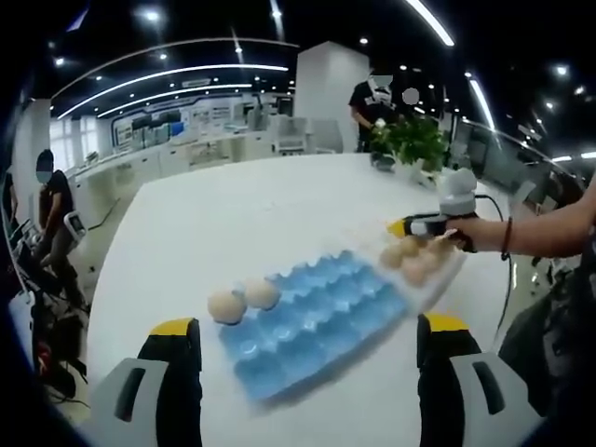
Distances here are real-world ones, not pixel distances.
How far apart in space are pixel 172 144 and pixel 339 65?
2.889m

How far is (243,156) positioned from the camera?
103.22 inches

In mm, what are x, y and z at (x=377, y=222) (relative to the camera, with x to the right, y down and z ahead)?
(167, -10, 440)

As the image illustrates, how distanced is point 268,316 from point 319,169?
31.55 inches

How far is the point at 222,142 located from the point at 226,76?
4.186 meters

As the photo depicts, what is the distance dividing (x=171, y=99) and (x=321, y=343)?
686.0 cm

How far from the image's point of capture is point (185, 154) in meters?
2.107

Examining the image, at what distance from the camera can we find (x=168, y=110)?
3870mm

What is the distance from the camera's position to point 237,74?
449.7 centimetres

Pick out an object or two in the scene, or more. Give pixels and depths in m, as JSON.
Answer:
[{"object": "white desk", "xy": [233, 214], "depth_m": 0.492}, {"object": "blue plastic egg tray", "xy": [317, 317], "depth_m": 0.213}]

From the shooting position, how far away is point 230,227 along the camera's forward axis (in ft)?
1.439

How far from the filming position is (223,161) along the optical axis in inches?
101.02

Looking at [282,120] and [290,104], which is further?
[290,104]

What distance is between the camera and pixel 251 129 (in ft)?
10.119

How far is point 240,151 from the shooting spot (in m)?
2.592

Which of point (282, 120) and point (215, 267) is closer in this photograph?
point (215, 267)

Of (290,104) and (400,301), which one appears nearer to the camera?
(400,301)

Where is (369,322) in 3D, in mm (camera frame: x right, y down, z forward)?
(78, 118, 213)
